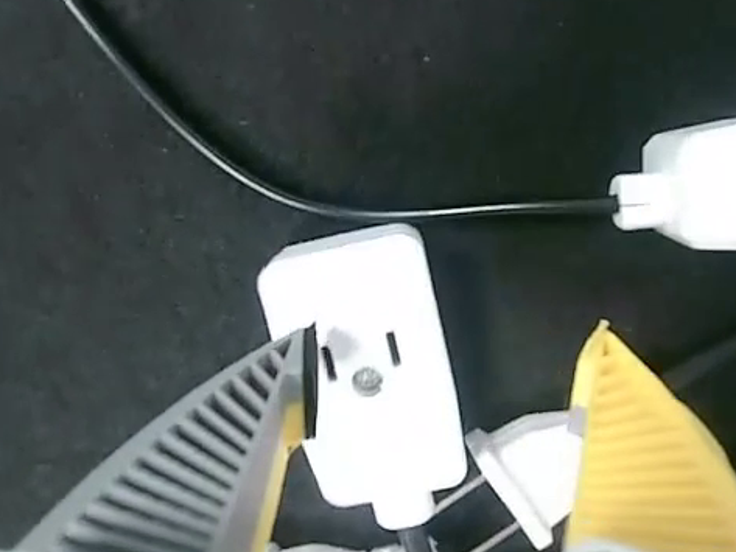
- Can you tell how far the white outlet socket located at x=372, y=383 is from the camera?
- Roughly 0.123 metres
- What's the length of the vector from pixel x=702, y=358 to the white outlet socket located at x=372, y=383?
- Roughly 0.065 metres
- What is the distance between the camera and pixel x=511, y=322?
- Roughly 0.139 metres
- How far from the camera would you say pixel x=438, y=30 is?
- Roughly 0.127 metres
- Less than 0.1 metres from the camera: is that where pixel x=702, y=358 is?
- No
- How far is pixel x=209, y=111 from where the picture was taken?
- Roughly 0.132 metres
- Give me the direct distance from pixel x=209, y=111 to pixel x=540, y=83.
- Roughly 0.062 metres
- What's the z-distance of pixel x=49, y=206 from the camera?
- Roughly 0.137 metres
